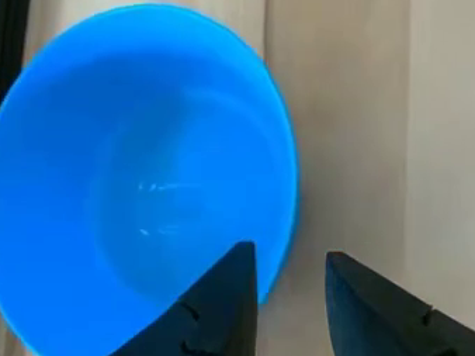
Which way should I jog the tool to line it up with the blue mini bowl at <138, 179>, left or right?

left

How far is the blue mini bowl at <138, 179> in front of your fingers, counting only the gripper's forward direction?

0.085 m

